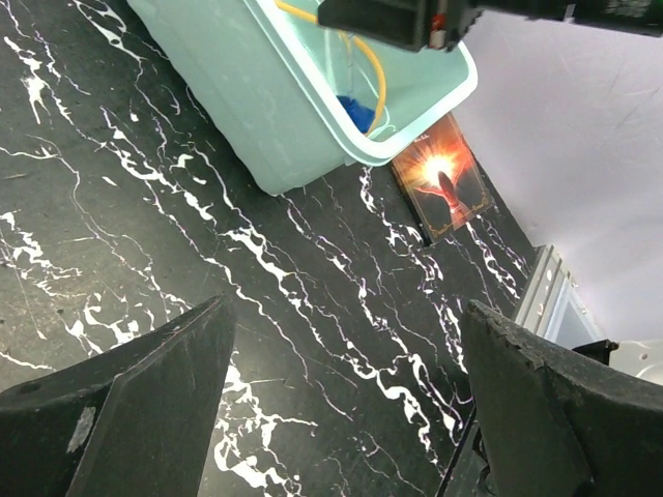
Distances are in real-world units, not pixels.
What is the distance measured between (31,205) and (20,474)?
0.291 meters

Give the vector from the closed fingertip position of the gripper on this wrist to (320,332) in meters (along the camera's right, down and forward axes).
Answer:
(-0.014, 0.058, 0.259)

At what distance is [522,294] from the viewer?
64.4cm

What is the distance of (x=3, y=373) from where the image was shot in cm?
26.6

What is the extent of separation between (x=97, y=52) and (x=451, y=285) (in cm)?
42.8

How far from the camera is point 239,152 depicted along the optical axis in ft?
1.287

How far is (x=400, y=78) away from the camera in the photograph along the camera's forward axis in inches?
18.16

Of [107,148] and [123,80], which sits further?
[123,80]

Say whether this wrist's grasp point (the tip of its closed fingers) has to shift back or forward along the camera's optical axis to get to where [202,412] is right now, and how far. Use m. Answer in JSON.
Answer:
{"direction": "back", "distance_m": 0.028}

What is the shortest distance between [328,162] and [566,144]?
44.6 cm

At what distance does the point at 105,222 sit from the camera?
0.323m

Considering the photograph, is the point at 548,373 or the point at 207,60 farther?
the point at 207,60

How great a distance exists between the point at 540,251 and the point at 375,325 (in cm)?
40.5

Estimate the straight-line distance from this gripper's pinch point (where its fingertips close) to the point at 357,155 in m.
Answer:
0.166

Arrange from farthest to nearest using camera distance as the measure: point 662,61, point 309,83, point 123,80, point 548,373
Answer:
point 662,61 → point 123,80 → point 309,83 → point 548,373

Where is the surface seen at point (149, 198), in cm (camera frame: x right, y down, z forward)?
(-13.8, -3.8, 34.7)

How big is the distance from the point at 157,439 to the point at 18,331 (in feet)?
0.778

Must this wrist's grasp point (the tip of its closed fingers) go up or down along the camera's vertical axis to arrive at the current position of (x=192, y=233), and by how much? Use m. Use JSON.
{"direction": "up", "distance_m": 0.031}

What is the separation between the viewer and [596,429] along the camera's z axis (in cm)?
6.6

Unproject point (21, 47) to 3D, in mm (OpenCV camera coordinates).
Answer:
(-217, -141, 321)

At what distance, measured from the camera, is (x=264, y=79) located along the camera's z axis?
311mm

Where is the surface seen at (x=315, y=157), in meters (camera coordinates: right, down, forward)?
(-0.011, -0.066, 0.328)

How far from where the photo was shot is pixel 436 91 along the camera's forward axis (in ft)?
1.432

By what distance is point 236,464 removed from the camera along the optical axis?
0.331 m

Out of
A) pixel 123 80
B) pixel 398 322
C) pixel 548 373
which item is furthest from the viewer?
pixel 398 322

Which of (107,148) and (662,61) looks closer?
(107,148)

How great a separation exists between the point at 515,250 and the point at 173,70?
519 mm
